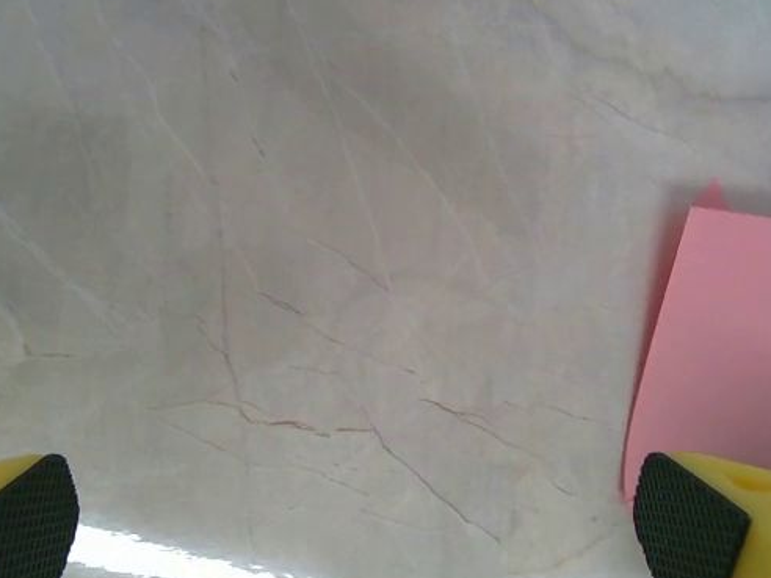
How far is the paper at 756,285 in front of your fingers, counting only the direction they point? about 12 cm
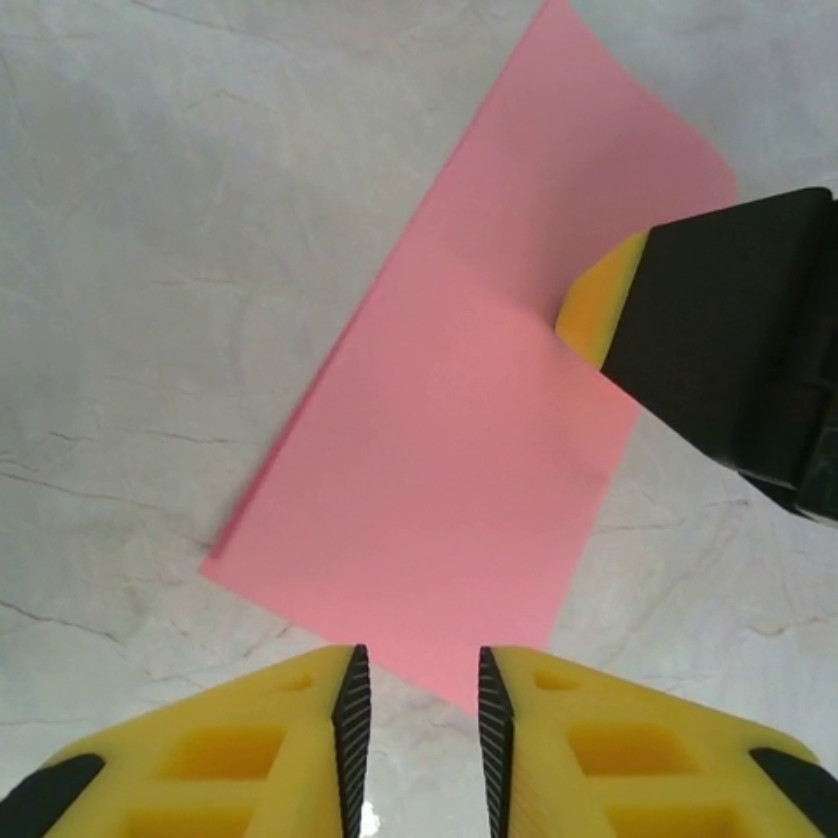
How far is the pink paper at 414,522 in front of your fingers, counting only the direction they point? about 8 cm
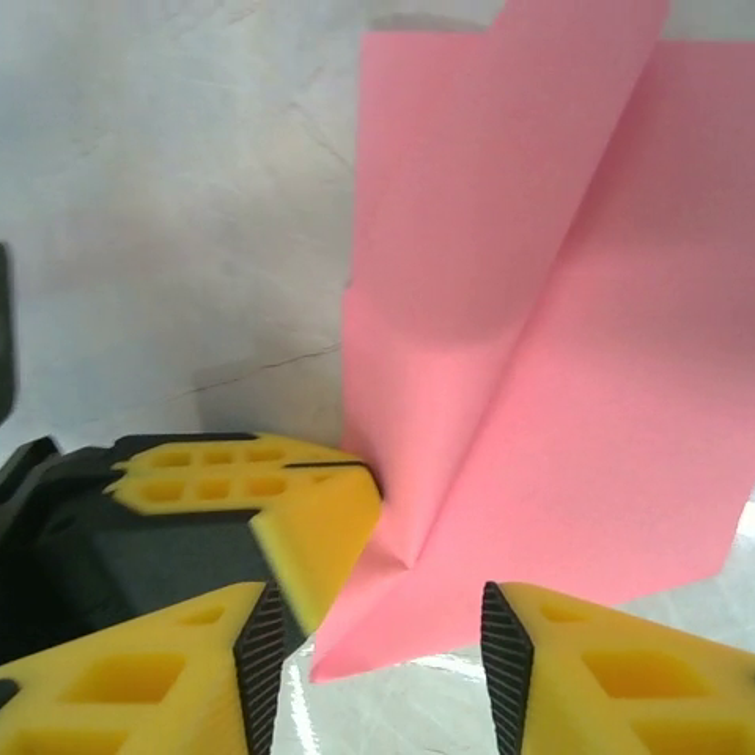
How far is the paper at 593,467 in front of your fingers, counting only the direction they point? about 5 cm
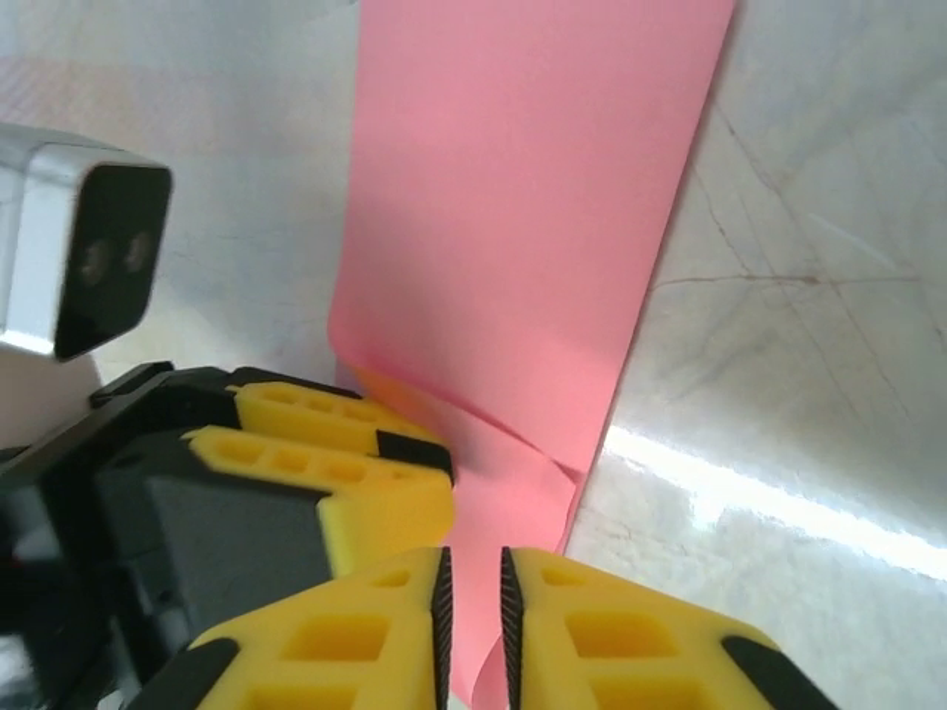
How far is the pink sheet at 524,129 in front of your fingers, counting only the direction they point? about 7 cm
